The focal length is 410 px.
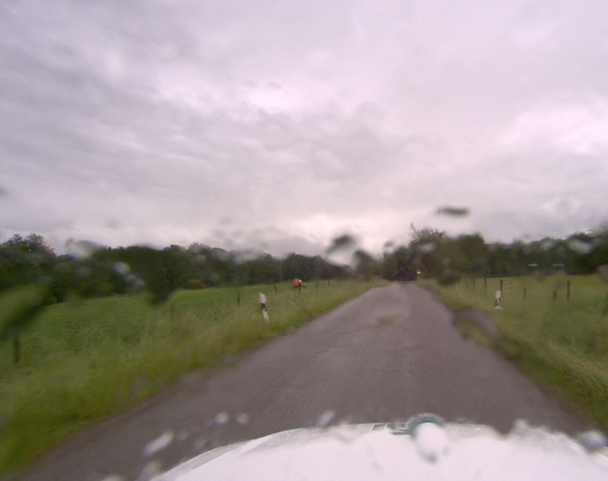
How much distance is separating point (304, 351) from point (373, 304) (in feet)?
35.3

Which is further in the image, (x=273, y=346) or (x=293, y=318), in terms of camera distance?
(x=293, y=318)

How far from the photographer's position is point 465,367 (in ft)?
19.9

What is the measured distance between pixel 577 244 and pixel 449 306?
60734 millimetres

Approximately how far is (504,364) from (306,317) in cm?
891

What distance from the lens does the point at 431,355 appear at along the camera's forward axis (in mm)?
6950

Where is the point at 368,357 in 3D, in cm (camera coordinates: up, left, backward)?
(-206, -117, -710)

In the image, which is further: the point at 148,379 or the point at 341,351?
the point at 341,351

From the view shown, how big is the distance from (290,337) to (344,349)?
2.64 metres

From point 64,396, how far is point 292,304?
12.5 m

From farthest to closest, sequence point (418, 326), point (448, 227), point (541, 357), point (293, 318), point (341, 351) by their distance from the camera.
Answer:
1. point (448, 227)
2. point (293, 318)
3. point (418, 326)
4. point (341, 351)
5. point (541, 357)

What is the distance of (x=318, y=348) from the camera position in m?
8.37

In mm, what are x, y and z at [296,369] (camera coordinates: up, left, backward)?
(-2081, 81, -6783)

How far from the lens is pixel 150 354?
7163 mm

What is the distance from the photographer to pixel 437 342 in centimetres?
822

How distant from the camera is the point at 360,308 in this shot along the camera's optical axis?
17369 millimetres

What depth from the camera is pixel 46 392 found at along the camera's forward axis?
221 inches

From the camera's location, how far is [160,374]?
6.88 m

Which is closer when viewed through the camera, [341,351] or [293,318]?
[341,351]

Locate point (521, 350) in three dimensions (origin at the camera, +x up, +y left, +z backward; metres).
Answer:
(-1.92, -3.85, -6.51)

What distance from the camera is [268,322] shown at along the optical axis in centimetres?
1197

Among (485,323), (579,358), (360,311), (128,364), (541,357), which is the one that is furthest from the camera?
(360,311)

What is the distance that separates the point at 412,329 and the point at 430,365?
4004 mm
